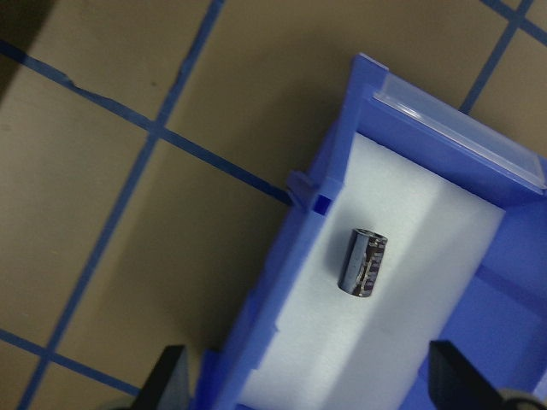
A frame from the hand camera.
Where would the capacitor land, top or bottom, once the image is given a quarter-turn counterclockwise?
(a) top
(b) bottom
a
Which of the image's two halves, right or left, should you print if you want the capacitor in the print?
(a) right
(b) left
a
